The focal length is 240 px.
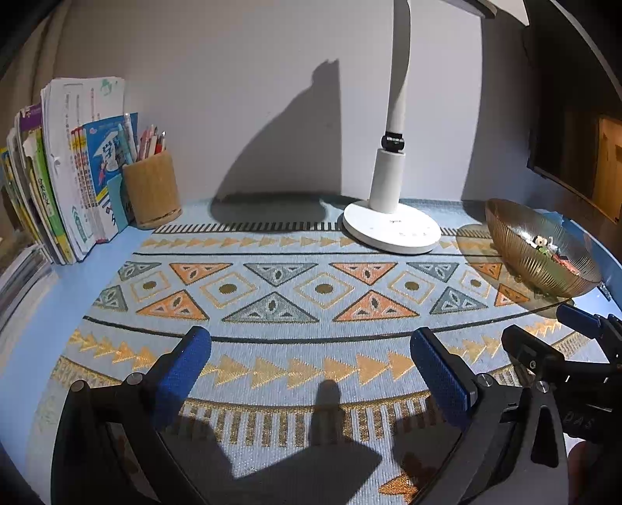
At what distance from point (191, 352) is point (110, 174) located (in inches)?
15.53

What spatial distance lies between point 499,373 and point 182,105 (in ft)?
1.89

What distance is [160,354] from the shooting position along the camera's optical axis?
16.3cm

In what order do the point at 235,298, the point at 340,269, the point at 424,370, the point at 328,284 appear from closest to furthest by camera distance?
the point at 424,370 → the point at 235,298 → the point at 328,284 → the point at 340,269

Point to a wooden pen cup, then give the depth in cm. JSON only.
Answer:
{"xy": [151, 194], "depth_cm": 32.1}

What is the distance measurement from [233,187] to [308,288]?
27.7cm

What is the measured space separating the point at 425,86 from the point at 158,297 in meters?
0.52

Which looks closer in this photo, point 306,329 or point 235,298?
point 306,329

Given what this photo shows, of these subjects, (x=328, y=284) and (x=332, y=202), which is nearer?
(x=328, y=284)

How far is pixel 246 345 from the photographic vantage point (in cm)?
18.2

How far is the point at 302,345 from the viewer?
18.5 centimetres

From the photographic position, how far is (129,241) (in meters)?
0.31

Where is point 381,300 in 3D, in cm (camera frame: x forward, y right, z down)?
(23.0, 7.4, 4.2)

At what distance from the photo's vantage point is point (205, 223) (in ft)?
1.17

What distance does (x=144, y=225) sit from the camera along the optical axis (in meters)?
0.34

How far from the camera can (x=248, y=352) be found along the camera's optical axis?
0.578 feet

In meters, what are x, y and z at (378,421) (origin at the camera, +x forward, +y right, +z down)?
(0.130, 0.047, 0.110)

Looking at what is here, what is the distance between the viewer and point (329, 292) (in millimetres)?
240
